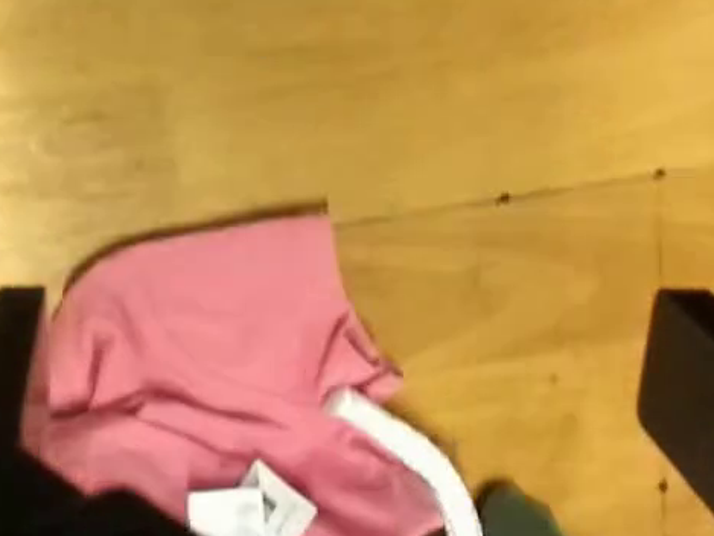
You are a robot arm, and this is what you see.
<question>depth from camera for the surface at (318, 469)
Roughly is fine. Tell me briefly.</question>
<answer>Roughly 49 centimetres from the viewpoint.</answer>
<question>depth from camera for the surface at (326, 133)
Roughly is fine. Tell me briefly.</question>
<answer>Roughly 46 centimetres from the viewpoint.</answer>
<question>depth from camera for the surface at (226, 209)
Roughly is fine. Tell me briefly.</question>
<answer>Roughly 46 centimetres from the viewpoint.</answer>
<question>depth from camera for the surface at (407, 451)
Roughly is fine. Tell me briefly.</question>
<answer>Roughly 49 centimetres from the viewpoint.</answer>
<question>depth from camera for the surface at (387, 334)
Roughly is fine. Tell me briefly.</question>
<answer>Roughly 50 centimetres from the viewpoint.</answer>
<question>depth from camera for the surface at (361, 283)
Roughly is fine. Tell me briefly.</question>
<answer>Roughly 49 centimetres from the viewpoint.</answer>
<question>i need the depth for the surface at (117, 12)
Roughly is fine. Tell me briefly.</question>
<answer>About 42 centimetres from the camera.</answer>
